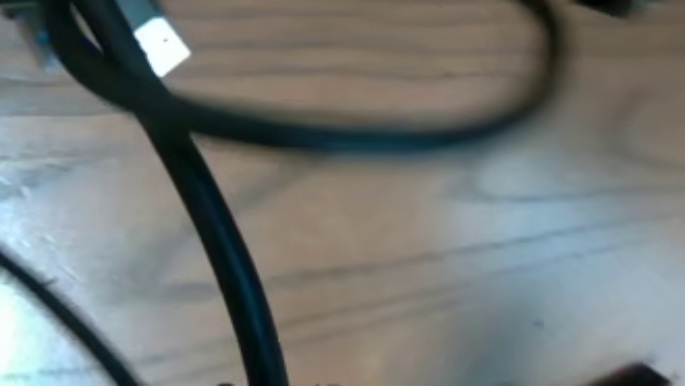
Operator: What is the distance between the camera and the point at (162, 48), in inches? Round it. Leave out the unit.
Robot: 7
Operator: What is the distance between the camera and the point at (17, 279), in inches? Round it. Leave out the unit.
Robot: 7
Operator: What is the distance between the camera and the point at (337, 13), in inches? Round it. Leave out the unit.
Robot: 8
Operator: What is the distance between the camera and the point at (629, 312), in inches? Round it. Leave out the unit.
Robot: 17
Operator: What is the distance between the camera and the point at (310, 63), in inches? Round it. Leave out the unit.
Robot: 9
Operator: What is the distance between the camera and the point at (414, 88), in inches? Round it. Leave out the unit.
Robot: 10
